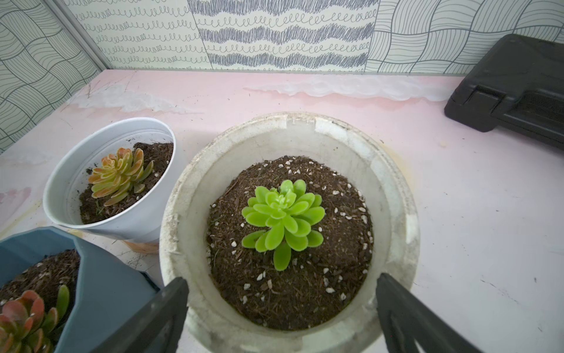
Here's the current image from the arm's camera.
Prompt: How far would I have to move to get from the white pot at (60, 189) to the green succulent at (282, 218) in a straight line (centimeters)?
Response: I'd say 23.8 cm.

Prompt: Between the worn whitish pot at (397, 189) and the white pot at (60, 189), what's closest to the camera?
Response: The worn whitish pot.

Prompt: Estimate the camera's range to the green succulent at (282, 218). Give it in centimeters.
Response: 14.5 cm from the camera.

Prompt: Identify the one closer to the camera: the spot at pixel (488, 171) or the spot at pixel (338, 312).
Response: The spot at pixel (338, 312) is closer.

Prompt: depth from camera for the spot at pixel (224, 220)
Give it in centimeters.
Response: Approximately 16.7 cm.

